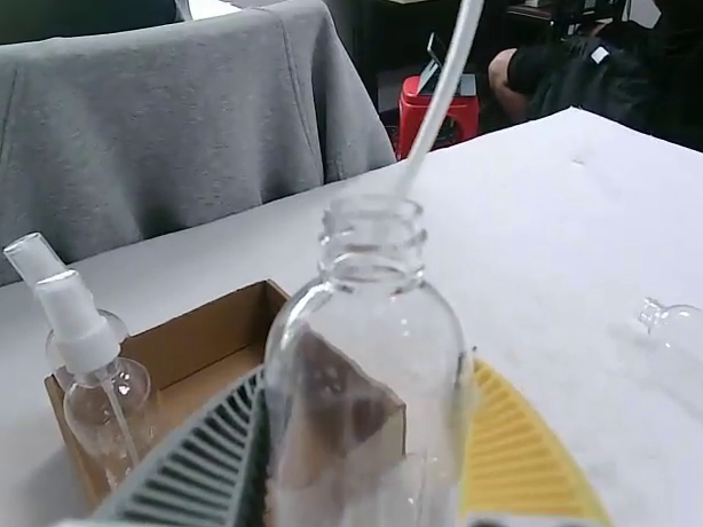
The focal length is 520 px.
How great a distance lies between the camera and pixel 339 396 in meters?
0.09

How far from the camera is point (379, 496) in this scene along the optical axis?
0.324ft

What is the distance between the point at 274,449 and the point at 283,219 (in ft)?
1.57

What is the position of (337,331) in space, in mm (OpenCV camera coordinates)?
(-3, 13, 96)

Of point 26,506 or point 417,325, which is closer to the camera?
point 417,325

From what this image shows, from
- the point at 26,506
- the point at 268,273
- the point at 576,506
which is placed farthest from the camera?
the point at 268,273

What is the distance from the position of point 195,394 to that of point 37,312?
0.20 metres

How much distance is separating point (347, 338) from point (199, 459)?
33 millimetres

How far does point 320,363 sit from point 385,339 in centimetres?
1.3

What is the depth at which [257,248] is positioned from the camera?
53.5 centimetres

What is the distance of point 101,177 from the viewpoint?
508 millimetres

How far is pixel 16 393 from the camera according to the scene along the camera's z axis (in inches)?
15.40

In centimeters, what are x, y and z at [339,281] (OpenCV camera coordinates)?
(-0.2, 0.3, 9.9)

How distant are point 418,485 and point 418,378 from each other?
0.02 meters

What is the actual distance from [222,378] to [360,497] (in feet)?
1.03

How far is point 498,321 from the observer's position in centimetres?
40.1

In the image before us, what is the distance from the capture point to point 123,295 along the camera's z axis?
0.50 m

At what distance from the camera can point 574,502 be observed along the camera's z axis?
0.08 m

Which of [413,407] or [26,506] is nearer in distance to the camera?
[413,407]

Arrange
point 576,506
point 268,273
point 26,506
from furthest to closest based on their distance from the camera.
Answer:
point 268,273 > point 26,506 > point 576,506

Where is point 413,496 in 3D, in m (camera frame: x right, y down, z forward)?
(0.012, 0.045, 0.101)

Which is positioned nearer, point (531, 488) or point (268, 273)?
point (531, 488)

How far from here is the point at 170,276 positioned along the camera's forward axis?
51.4 centimetres
